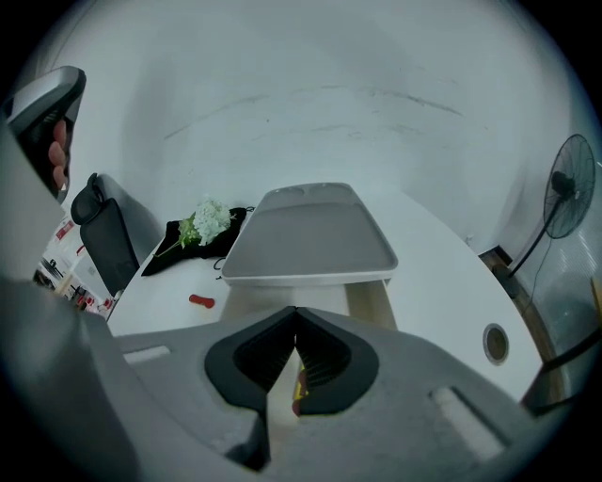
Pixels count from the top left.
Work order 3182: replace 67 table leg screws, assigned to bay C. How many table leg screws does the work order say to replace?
It says to replace 67 table leg screws.
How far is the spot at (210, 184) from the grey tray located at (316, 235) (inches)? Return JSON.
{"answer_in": 15.9}
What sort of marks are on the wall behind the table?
The wall has faint, dark scuff marks running across it in streaks.
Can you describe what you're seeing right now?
I see a white table against a pale wall, with a grey-topped tray or box, white flowers on a black cloth and a small red object on it, a black chair to the left, a fan to the right, and my gripper in the foreground.
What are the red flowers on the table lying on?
The flowers are white rather than red, and they're lying on a black cloth.
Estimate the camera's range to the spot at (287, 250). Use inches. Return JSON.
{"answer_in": 6.5}
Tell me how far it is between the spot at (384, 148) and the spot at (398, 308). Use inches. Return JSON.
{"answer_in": 16.5}
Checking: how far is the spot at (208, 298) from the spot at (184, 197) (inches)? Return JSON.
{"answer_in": 15.1}
